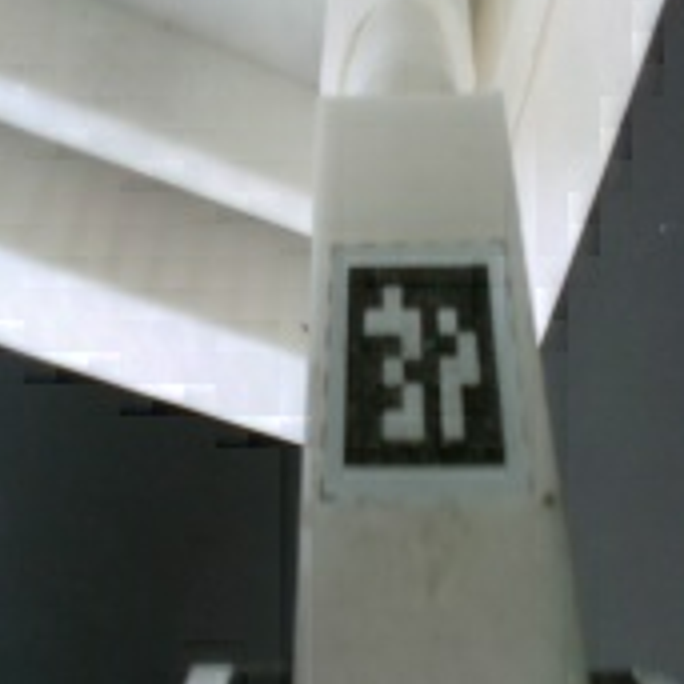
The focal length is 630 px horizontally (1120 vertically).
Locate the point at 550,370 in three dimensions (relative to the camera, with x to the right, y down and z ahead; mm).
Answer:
(69, 5, 206)

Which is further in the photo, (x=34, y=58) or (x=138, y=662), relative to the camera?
(x=138, y=662)

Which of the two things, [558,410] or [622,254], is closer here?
[622,254]

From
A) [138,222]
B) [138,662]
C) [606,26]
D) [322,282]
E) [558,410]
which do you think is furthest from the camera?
[138,662]

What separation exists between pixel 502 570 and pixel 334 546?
1.9 cm

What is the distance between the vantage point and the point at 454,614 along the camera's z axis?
66mm

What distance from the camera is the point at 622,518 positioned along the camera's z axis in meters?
0.233

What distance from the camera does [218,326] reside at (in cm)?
16.8

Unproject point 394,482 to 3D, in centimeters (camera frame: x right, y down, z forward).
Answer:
(0.6, 0.9, 7.2)

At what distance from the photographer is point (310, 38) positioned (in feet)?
0.529

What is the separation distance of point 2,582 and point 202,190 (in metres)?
0.184

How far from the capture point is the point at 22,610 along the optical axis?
281 mm

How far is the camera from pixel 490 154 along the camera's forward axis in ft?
0.298

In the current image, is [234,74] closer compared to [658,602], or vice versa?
[234,74]

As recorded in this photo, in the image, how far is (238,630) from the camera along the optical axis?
279 mm

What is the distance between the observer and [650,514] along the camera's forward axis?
0.231 metres

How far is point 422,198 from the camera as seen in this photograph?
0.088 meters

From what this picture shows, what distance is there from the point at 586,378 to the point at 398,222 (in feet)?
0.464

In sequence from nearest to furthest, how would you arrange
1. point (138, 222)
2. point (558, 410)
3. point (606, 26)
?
point (606, 26) → point (138, 222) → point (558, 410)

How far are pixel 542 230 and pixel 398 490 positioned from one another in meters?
0.090

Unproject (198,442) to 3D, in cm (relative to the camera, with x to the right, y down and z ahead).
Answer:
(-5.2, 2.0, 23.1)

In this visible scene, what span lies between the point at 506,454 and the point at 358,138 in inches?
1.41
